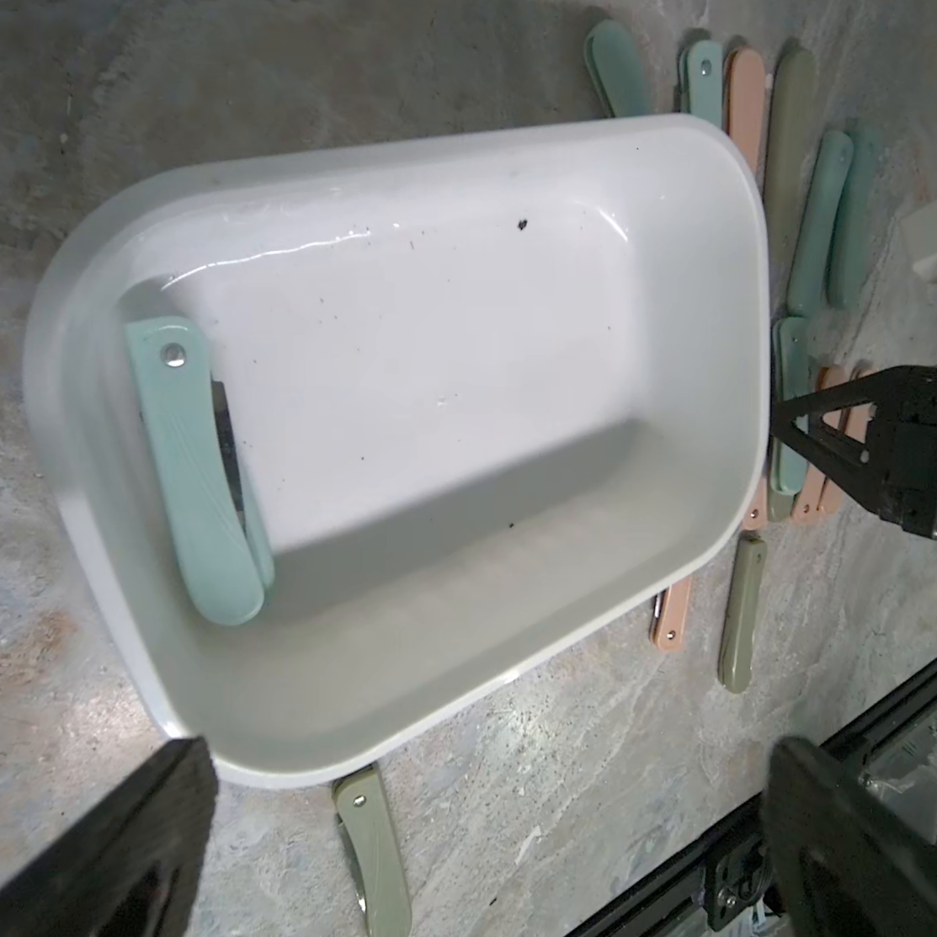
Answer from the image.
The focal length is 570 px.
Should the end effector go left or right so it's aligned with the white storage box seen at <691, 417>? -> Right, I think.
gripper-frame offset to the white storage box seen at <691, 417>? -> Move 98 mm right, 21 mm down and 178 mm forward.
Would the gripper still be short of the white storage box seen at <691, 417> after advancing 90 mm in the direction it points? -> yes
